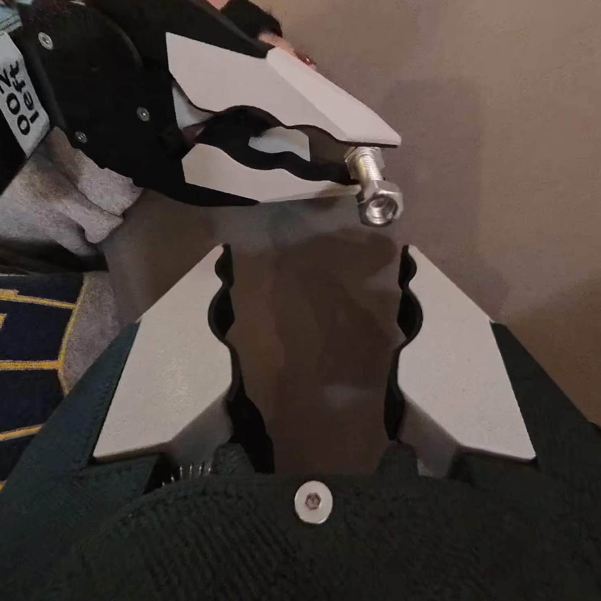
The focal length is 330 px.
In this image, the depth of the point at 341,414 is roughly 166 mm.
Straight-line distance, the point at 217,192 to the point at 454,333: 137 mm.
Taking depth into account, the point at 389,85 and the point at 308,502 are 194 mm apart.
